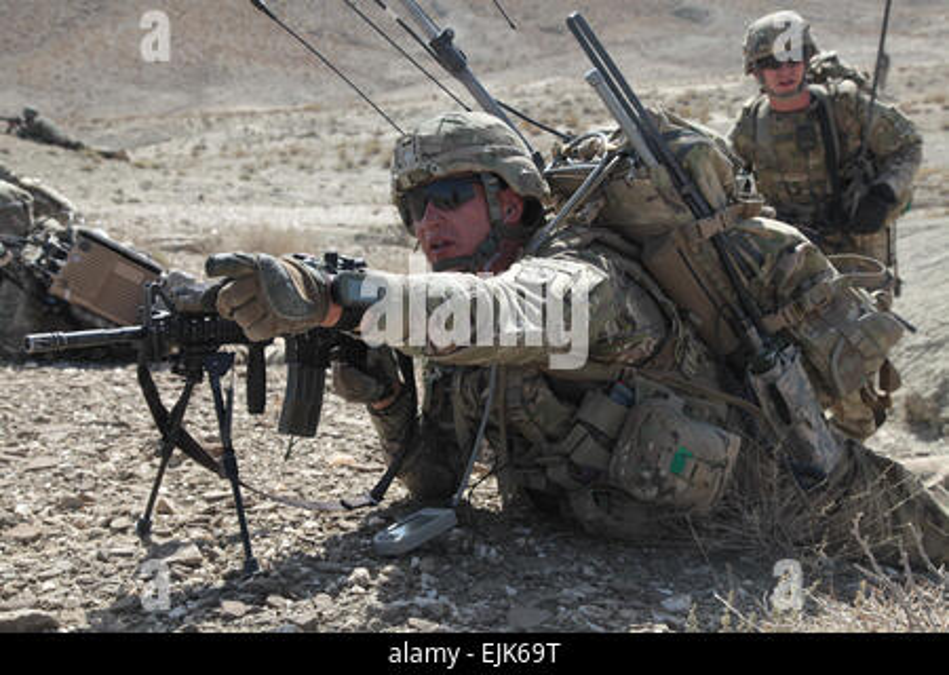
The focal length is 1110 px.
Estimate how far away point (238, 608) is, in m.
3.076
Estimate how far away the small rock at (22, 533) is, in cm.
373.2
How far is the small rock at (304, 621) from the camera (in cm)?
295.2
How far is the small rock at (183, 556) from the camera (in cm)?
351.7
